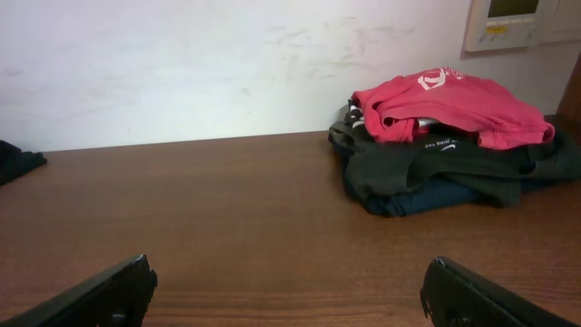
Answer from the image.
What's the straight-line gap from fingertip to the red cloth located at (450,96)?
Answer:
about 377 millimetres
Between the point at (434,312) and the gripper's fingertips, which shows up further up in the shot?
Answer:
the gripper's fingertips
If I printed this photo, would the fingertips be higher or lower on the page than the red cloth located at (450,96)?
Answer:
lower
